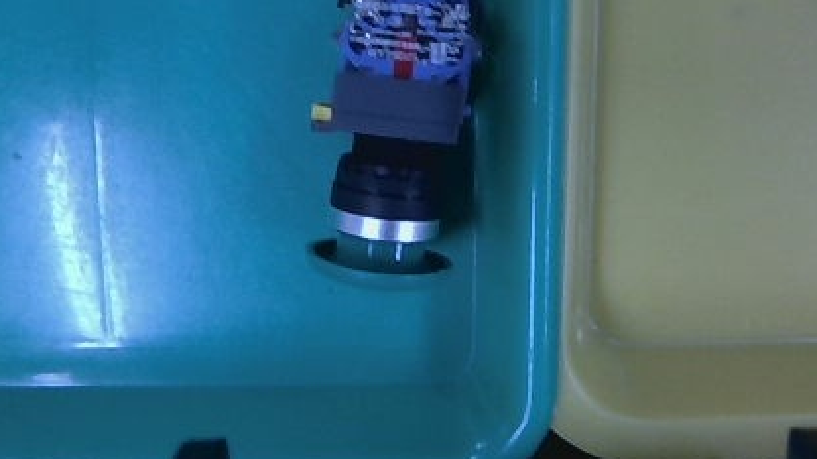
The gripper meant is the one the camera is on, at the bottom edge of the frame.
Counting only the direction the gripper points, the yellow tray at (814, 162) is ahead of the jaw tips by 4.3 inches.
Relative to the gripper, the yellow tray is on the right.
In the wrist view, the vertical jog that puts the tool tip in line with the yellow tray is 1.4 inches up.
